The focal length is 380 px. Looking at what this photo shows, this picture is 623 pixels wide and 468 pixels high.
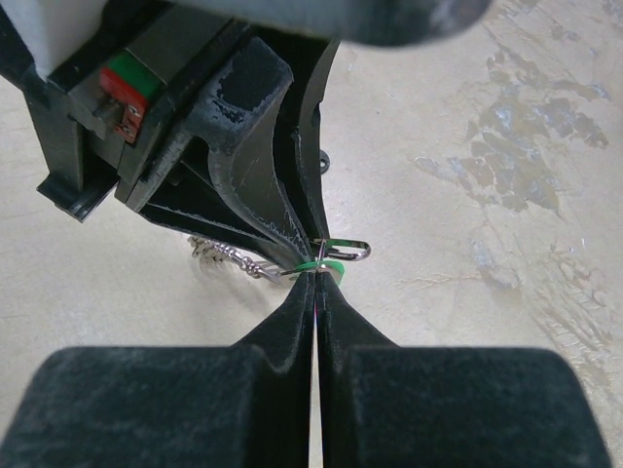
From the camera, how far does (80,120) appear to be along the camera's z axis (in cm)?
6.4

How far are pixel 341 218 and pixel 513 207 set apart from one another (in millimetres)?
134

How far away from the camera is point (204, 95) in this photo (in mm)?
63

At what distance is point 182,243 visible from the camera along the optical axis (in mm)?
265

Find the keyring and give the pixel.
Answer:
(367, 252)

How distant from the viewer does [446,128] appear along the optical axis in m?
0.32

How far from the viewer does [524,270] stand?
0.27 meters

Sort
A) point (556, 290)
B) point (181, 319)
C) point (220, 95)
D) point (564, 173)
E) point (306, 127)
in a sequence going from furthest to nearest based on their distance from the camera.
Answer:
1. point (564, 173)
2. point (556, 290)
3. point (181, 319)
4. point (306, 127)
5. point (220, 95)

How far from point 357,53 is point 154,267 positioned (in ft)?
0.83

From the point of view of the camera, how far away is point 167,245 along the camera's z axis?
26.4cm

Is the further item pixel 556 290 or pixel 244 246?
pixel 556 290

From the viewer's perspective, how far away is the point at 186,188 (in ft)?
0.44

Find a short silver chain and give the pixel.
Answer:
[229, 252]

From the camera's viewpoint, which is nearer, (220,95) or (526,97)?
(220,95)

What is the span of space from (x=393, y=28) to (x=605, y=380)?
0.30m

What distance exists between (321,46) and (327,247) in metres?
0.09

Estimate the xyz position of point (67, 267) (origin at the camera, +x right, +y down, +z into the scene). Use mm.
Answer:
(-168, 19, 253)

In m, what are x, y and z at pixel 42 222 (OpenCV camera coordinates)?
(-0.193, -0.011, 0.265)

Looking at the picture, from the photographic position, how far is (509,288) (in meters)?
0.27

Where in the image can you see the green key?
(337, 267)
